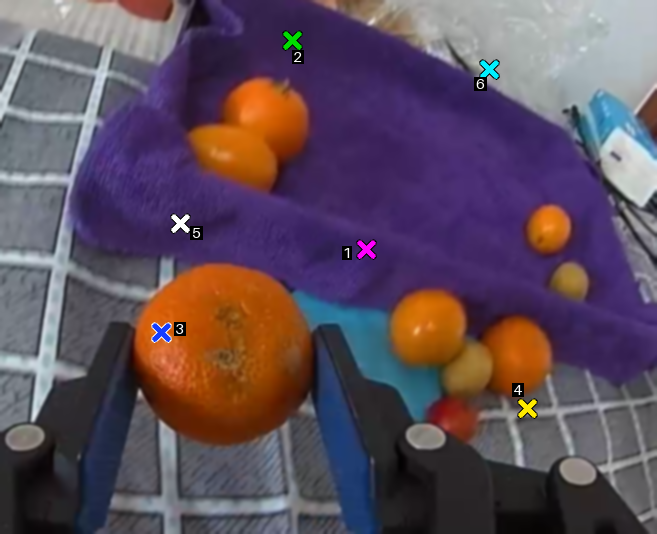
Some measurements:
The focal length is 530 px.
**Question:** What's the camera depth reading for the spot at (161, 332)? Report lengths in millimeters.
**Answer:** 104 millimetres

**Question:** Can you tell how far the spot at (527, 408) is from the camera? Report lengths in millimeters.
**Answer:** 255 millimetres

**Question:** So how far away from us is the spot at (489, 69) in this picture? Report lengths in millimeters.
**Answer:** 425 millimetres

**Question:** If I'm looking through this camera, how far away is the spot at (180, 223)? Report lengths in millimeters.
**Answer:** 186 millimetres

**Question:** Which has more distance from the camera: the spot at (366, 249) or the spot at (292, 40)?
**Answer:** the spot at (292, 40)

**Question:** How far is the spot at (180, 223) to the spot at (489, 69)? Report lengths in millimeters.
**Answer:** 347 millimetres

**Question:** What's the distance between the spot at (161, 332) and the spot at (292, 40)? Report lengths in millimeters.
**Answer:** 275 millimetres

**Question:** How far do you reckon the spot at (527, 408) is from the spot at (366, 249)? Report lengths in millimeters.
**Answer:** 129 millimetres

